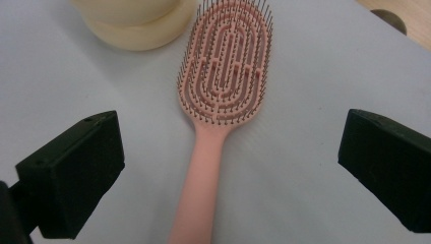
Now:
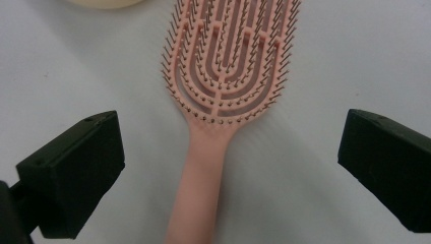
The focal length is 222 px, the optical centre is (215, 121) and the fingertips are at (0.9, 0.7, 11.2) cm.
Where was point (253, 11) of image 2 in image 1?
[240, 51]
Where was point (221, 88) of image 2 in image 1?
[218, 101]
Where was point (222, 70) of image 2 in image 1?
[219, 89]
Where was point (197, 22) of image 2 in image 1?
[201, 59]
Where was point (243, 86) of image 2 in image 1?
[235, 100]
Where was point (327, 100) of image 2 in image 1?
[299, 112]
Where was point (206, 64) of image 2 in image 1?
[208, 85]
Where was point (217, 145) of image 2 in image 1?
[216, 140]
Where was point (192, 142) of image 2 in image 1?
[197, 139]
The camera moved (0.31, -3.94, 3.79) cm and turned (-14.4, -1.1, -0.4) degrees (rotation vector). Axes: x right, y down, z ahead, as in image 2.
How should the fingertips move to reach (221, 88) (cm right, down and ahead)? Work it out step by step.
In image 1: (218, 101)
Lens distortion: small
With the camera's turn undone = (218, 101) rotated by (14.4, 1.1, 0.4) degrees = (223, 42)
Disparity in y = 42 - 88 = -46 px
Pixels from centre = 42 - 121 = -79 px
Depth = (focal length * move down - pixels from centre * move ahead) / disparity = (222 * (-3.94) - (-79) * 3.79) / (-46) = (-874.68 - (-299.41)) / (-46) = -575.27 / (-46) = 12.5 cm
Right of the camera = (x - centre x) * depth / focal length = (221 - 215) * 12.5 / 222 = 0.3 cm
Down from the camera = (y - centre y) * depth / focal length = (88 - 121) * 12.5 / 222 = -1.9 cm
From the fingertips = (right, down, depth) - fingertips = (0.3, -1.9, 12.5) - (0.9, 0.7, 11.2) = (-0.6, -2.6, 1.3) cm
Between the fingers? no
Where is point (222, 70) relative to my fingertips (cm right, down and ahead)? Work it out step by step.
In image 1: (219, 89)
Lens distortion: small
With the camera's turn undone = (219, 89) rotated by (14.4, 1.1, 0.4) degrees = (224, 29)
Disparity in y = 29 - 70 = -41 px
Pixels from centre = 29 - 121 = -92 px
Depth = (focal length * move down - pixels from centre * move ahead) / disparity = (222 * (-3.94) - (-92) * 3.79) / (-41) = (-874.68 - (-348.68)) / (-41) = -526 / (-41) = 12.8 cm
Right of the camera = (x - centre x) * depth / focal length = (222 - 215) * 12.8 / 222 = 0.4 cm
Down from the camera = (y - centre y) * depth / focal length = (70 - 121) * 12.8 / 222 = -2.9 cm
From the fingertips = (right, down, depth) - fingertips = (0.4, -2.9, 12.8) - (0.9, 0.7, 11.2) = (-0.5, -3.6, 1.6) cm
Between the fingers? no
